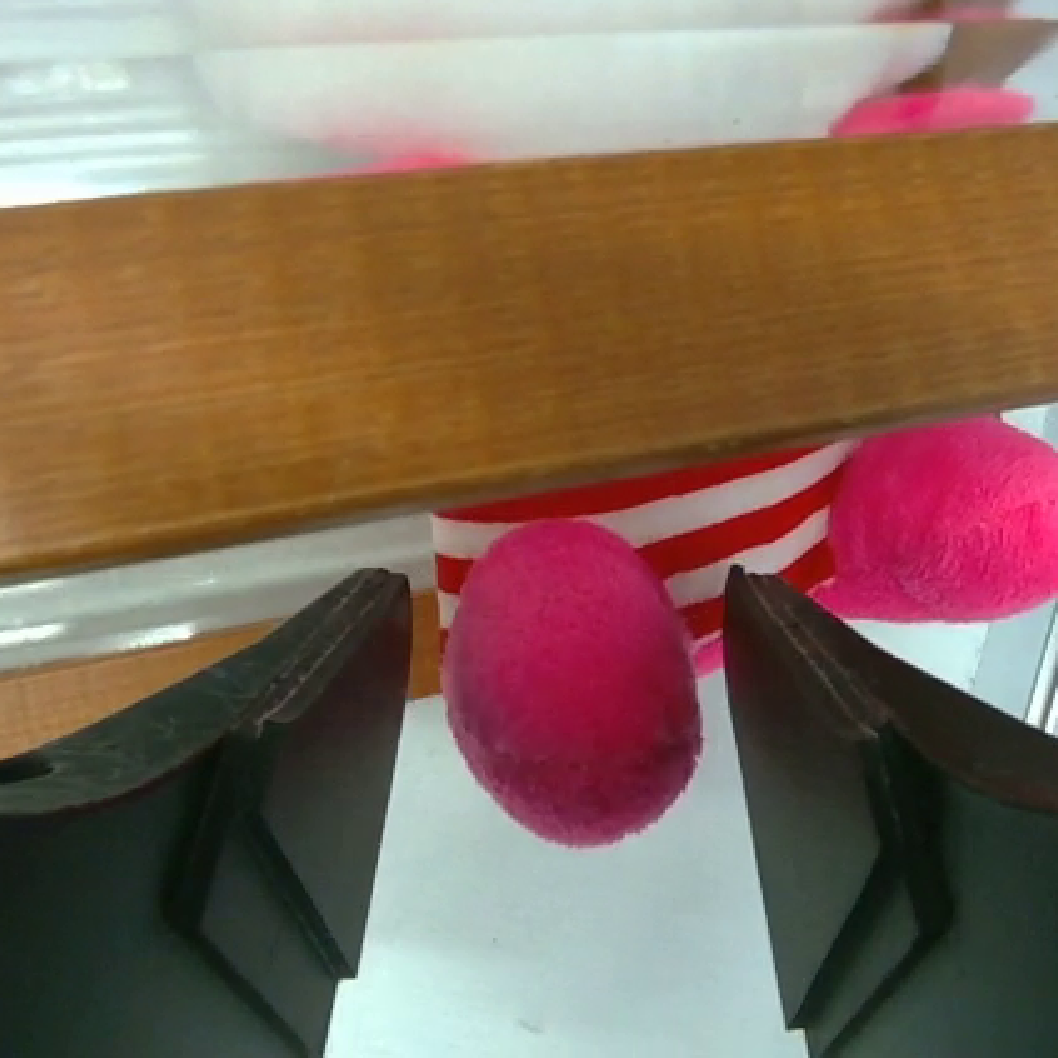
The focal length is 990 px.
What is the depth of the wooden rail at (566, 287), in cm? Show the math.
Actual size ≈ 1.9 cm
Opposite edges: (555, 163), (583, 480)
Size in pixels = √((583 − 555)² + (480 − 163)²) = 318 px
Distance from the camera = focal length × actual size ÷ size in pixels = 990 × 1.9 ÷ 318 = 5.9 cm
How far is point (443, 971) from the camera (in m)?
0.212
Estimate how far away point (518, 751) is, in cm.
12.5
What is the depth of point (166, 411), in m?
0.053
